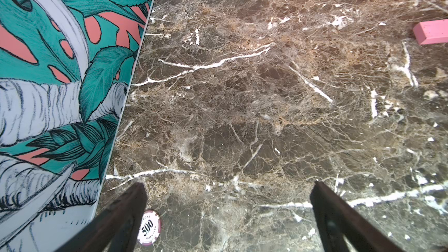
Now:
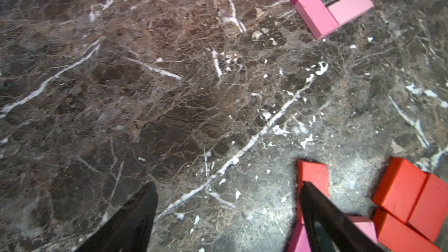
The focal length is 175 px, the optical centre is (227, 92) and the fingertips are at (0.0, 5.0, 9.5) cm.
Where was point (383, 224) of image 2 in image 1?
out of view
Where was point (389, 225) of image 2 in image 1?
out of view
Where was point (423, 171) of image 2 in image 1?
out of view
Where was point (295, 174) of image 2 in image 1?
out of view
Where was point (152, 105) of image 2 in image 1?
[299, 112]
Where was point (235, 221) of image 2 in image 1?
out of view
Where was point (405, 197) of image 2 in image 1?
out of view
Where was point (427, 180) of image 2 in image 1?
out of view
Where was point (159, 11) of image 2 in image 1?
[327, 38]
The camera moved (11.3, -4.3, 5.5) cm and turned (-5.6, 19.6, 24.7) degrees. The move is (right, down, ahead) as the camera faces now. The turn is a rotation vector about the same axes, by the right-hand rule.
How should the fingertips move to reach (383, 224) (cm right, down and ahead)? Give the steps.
Match in image 1: out of view, so can't triangulate
Depth by eye ≈ 18.8 cm
Right of the camera ≈ 16.9 cm
Down from the camera ≈ 13.3 cm
From the fingertips = (right, down, depth) − fingertips = (16.9, 13.3, 18.8) − (0.0, 5.0, 9.5) = (16.9, 8.3, 9.3) cm
If I closed now, would that point be between the fingertips? no
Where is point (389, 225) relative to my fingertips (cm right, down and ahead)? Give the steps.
Match in image 1: out of view, so can't triangulate
Depth by eye ≈ 18.8 cm
Right of the camera ≈ 17.5 cm
Down from the camera ≈ 13.4 cm
From the fingertips = (right, down, depth) − fingertips = (17.5, 13.4, 18.8) − (0.0, 5.0, 9.5) = (17.5, 8.4, 9.3) cm
If I closed now, would that point be between the fingertips? no
